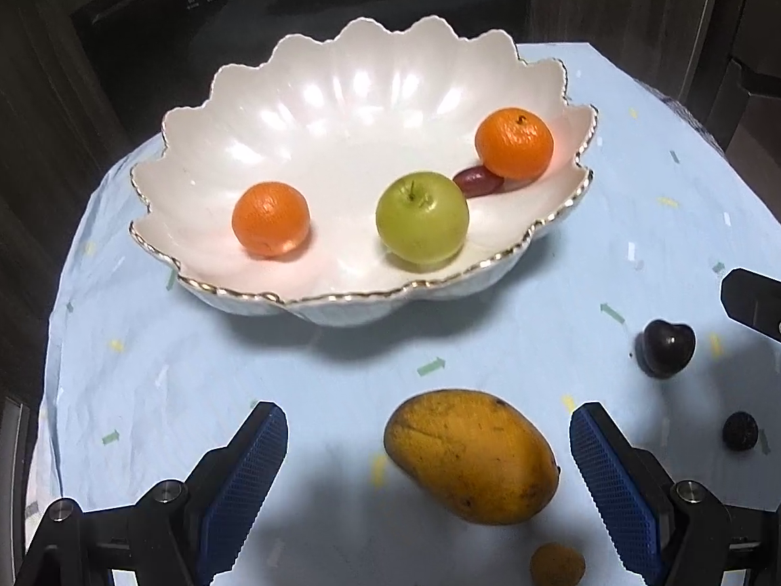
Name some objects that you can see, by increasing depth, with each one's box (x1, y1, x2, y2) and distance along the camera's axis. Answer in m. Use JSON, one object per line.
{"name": "yellow mango", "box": [384, 389, 559, 525], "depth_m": 0.147}
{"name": "dark cherry", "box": [722, 411, 759, 452], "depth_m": 0.157}
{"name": "dark cherry", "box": [637, 319, 696, 378], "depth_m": 0.179}
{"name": "green apple", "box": [376, 172, 470, 268], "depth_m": 0.199}
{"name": "white scalloped bowl", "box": [130, 17, 597, 326], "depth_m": 0.310}

